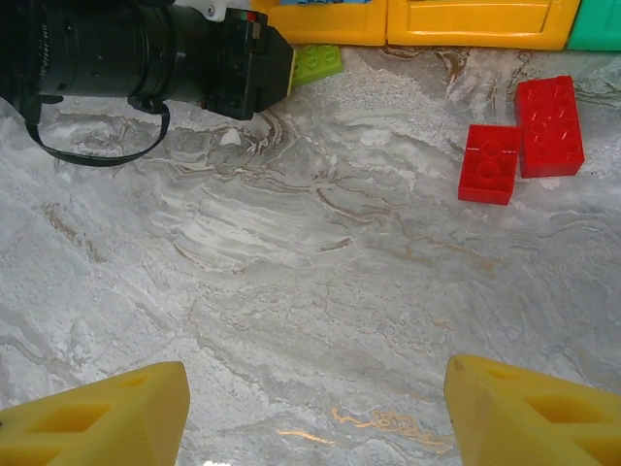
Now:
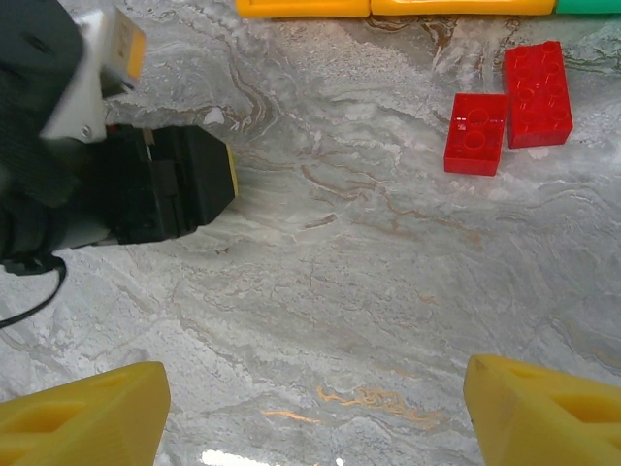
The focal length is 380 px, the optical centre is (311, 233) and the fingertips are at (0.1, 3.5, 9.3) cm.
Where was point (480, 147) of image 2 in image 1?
[494, 178]
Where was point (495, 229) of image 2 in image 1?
[507, 257]
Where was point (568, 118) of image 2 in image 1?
[579, 152]
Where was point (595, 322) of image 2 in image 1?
[606, 352]
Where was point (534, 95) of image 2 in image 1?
[546, 128]
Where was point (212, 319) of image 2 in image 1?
[229, 339]
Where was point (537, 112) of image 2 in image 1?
[549, 144]
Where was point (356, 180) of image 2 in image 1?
[371, 204]
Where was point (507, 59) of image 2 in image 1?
[520, 91]
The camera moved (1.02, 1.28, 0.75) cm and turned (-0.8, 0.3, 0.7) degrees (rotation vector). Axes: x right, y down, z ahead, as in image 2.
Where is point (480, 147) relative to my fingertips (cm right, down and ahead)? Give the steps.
In image 1: (494, 178)
Lens distortion: small
With the camera's turn undone = (494, 178) rotated by (0.8, -0.3, -0.7) degrees = (491, 170)
Parallax in y = 170 - 147 = 23 px
Pixels from centre = 170 - 233 = -63 px
Depth = (focal length * move down - pixels from centre * move ahead) / parallax = (380 * 1.28 - (-63) * 0.75) / 23 = (486.4 - (-47.25)) / 23 = 533.65 / 23 = 23.2 cm
Right of the camera = (x - centre x) * depth / focal length = (480 - 311) * 23.2 / 380 = 10.3 cm
Down from the camera = (y - centre y) * depth / focal length = (147 - 233) * 23.2 / 380 = -5.3 cm
From the fingertips = (right, down, depth) - fingertips = (10.3, -5.3, 23.2) - (0.1, 3.5, 9.3) = (10.2, -8.8, 13.9) cm
Is that point where the fingertips would close? no
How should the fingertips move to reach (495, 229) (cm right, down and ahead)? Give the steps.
In image 1: (507, 257)
Lens distortion: small
With the camera's turn undone = (507, 257) rotated by (0.8, -0.3, -0.7) degrees = (505, 249)
Parallax in y = 249 - 229 = 20 px
Pixels from centre = 249 - 233 = 16 px
Depth = (focal length * move down - pixels from centre * move ahead) / parallax = (380 * 1.28 - 16 * 0.75) / 20 = (486.4 - 12) / 20 = 474.4 / 20 = 23.7 cm
Right of the camera = (x - centre x) * depth / focal length = (495 - 311) * 23.7 / 380 = 11.5 cm
Down from the camera = (y - centre y) * depth / focal length = (229 - 233) * 23.7 / 380 = -0.2 cm
From the fingertips = (right, down, depth) - fingertips = (11.5, -0.2, 23.7) - (0.1, 3.5, 9.3) = (11.4, -3.7, 14.4) cm
Is that point where the fingertips would close? no
